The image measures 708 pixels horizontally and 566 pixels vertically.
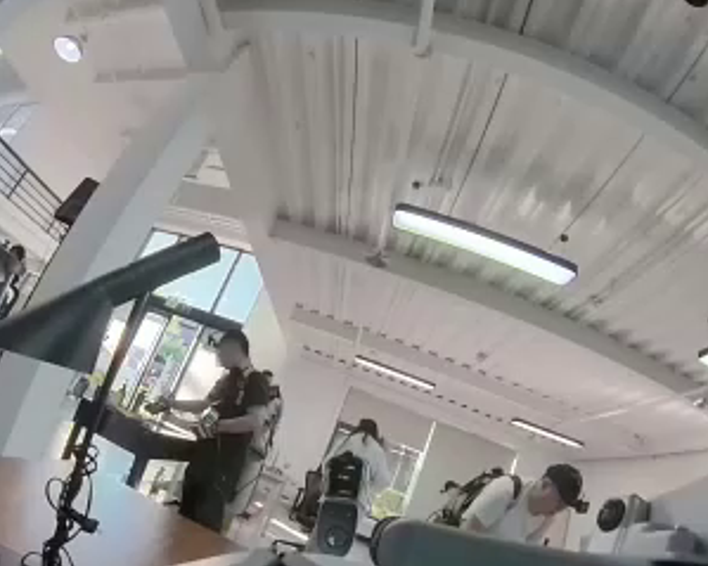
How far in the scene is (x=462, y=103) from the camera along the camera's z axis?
198.3 centimetres

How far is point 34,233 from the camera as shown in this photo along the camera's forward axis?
5717mm

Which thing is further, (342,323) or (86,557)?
(342,323)

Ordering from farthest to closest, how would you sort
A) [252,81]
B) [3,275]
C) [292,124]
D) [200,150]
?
[292,124] > [252,81] > [200,150] > [3,275]

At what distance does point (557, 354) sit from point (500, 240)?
6.747ft

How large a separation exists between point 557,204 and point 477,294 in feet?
3.62

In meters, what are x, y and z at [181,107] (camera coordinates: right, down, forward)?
(-0.805, -0.916, 1.648)

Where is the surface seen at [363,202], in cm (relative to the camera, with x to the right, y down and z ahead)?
(8.0, -63.4, 292.0)

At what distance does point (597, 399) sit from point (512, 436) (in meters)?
1.27

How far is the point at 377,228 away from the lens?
3.12 m

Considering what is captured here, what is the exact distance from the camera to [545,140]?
1982mm

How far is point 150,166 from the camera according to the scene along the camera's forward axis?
145.1 centimetres

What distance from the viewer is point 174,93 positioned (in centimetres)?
171.4

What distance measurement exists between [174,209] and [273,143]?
5.84 meters

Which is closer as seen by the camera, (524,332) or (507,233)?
(507,233)

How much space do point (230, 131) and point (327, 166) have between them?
0.76 meters

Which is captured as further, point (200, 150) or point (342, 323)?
point (342, 323)

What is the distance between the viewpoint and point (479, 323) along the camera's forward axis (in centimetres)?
372.4

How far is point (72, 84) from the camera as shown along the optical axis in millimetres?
4708

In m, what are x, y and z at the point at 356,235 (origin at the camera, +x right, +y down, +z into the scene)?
(0.024, -0.423, 3.295)

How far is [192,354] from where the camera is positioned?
616.8 cm

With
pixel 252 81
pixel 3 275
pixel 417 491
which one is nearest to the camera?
pixel 3 275

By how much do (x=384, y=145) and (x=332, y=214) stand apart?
34.98 inches
